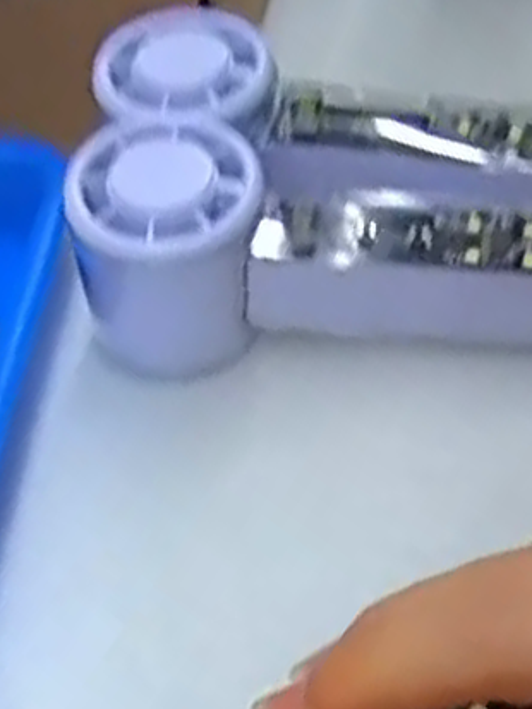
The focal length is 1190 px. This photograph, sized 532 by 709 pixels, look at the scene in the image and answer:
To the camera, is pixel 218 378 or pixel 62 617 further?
pixel 218 378

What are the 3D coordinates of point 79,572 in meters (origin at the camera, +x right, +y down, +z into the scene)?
(-0.052, 0.061, 0.326)

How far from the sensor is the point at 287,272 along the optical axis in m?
0.366

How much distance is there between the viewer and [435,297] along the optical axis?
363 mm

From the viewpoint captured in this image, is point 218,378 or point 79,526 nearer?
point 79,526

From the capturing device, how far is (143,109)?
1.264 ft

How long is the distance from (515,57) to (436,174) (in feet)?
0.488

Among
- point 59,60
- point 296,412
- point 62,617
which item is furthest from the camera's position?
point 59,60

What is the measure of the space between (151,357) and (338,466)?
0.073m

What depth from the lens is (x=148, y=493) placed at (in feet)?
1.132

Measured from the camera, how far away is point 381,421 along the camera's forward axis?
0.361m

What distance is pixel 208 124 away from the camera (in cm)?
36.6

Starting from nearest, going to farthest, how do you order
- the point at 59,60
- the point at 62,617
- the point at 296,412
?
the point at 62,617 → the point at 296,412 → the point at 59,60

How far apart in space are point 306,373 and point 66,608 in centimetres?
10.5

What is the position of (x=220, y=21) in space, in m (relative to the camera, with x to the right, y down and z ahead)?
(-0.016, -0.107, 0.409)

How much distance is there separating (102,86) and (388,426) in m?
0.142

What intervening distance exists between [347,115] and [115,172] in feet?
0.280

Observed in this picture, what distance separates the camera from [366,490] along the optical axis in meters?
0.345

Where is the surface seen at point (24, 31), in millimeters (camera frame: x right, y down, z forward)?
(-83, -109, 427)

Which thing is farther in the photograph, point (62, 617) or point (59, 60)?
point (59, 60)

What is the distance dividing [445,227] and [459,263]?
13mm

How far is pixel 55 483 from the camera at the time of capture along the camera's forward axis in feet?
1.135

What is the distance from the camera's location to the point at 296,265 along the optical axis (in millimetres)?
365
